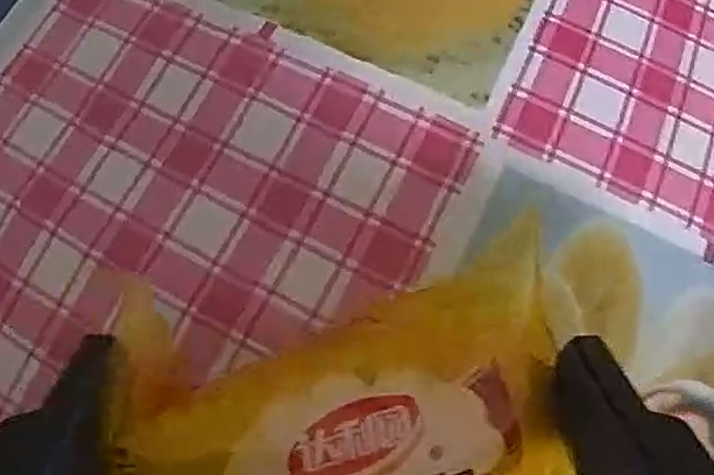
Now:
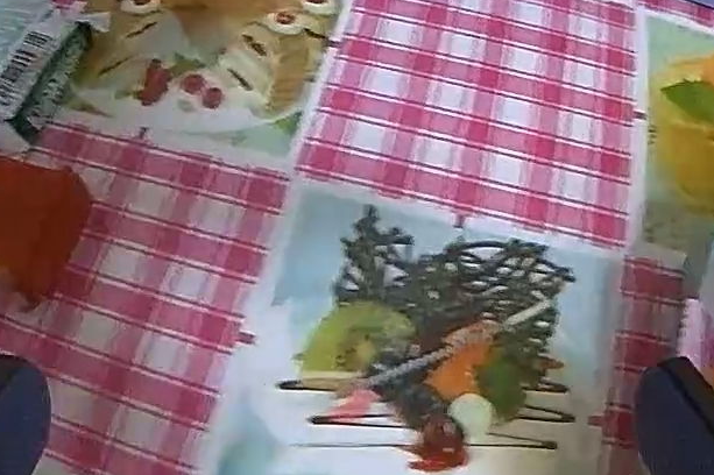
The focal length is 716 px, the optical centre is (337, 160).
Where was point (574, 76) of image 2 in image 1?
out of view
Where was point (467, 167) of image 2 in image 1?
out of view
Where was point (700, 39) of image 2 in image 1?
out of view
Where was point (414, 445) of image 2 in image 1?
out of view
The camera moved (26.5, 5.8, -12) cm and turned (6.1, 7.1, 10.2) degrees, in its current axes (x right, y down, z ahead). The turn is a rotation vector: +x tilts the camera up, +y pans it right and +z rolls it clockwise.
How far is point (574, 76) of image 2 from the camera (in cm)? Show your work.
Match in image 1: out of view, so can't triangulate
Depth ≈ 27.6 cm
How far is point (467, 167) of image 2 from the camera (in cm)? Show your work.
Match in image 1: out of view, so can't triangulate
Depth ≈ 25.6 cm
